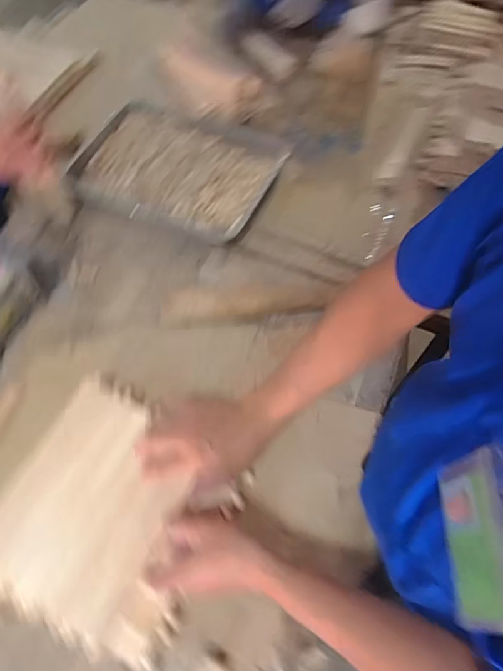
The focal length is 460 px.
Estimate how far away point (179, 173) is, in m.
0.923
